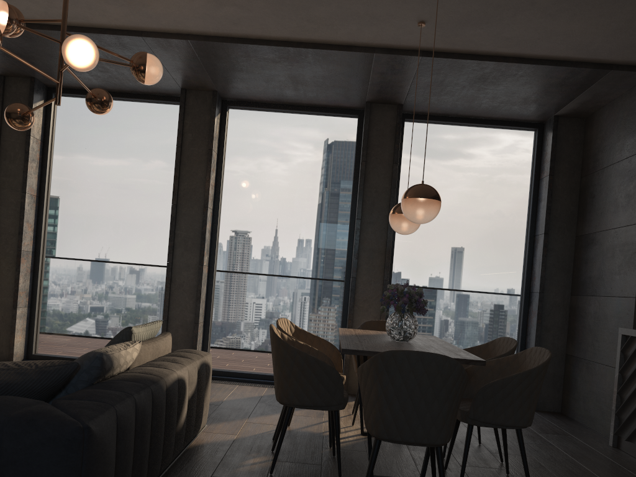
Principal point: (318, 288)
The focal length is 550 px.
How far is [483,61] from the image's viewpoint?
14.6ft

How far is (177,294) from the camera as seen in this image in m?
5.70

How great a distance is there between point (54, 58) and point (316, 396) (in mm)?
4212

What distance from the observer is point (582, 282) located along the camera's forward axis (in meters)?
5.36

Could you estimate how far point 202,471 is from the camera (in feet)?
10.1

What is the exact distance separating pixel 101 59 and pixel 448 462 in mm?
3305

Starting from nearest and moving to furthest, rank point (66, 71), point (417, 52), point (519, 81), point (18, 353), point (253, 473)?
point (253, 473)
point (417, 52)
point (519, 81)
point (66, 71)
point (18, 353)

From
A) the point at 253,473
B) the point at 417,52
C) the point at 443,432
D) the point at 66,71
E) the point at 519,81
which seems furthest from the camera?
the point at 66,71

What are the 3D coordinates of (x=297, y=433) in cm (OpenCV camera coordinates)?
(-15, 106, 403)

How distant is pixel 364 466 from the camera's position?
339cm

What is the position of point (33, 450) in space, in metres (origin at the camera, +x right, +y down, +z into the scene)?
(-0.93, 0.53, 1.79)

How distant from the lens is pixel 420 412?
253 centimetres

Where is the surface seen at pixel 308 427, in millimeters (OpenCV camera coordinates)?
(-74, 1065, 4226)

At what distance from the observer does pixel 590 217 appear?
5.29m

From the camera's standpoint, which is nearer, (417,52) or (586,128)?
(417,52)

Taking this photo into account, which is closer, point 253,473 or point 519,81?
point 253,473

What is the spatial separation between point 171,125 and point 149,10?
1.89 meters

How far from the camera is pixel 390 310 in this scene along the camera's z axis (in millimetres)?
5913

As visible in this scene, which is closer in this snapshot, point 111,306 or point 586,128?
point 586,128

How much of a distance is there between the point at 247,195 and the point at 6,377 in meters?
4.07

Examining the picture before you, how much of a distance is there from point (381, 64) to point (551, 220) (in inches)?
94.2

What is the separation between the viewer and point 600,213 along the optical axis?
5.11 m

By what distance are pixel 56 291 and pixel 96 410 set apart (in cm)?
453
